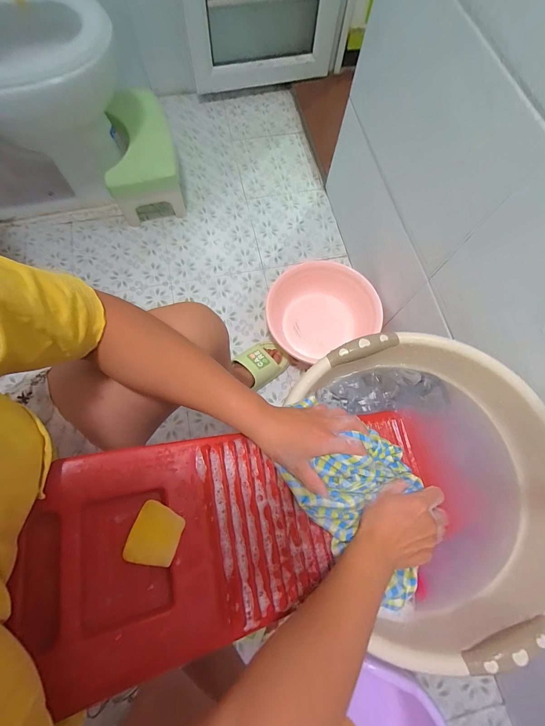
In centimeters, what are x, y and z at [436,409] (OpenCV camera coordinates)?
(27.7, 7.8, 50.8)

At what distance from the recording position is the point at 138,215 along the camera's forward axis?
3.649 ft

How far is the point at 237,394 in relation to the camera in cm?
34.3

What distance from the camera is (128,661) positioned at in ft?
0.843

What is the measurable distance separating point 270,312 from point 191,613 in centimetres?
76.0

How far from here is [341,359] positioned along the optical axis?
0.463 meters

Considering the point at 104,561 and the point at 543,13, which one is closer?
the point at 104,561

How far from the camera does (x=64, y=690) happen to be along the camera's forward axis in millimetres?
235

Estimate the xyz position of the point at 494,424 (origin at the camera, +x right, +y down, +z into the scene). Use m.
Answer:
(0.358, 0.099, 0.486)

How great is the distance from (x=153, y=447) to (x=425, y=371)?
0.452 meters

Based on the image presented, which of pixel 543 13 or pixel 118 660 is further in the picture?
pixel 543 13

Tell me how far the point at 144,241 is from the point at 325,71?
3.382 ft

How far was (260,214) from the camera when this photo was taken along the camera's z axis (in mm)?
1112

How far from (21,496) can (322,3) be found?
1.598m

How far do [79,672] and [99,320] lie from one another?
0.299 m

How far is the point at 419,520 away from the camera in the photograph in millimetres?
350

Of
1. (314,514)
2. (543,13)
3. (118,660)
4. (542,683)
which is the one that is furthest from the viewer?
(543,13)

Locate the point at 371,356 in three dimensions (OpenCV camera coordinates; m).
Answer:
(0.158, -0.010, 0.481)

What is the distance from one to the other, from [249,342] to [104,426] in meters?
0.577

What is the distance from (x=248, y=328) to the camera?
94.2cm

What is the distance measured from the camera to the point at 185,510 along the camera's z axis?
0.316 meters

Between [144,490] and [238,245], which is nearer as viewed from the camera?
[144,490]

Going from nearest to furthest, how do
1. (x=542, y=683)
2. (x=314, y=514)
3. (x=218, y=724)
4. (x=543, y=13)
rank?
1. (x=218, y=724)
2. (x=314, y=514)
3. (x=542, y=683)
4. (x=543, y=13)
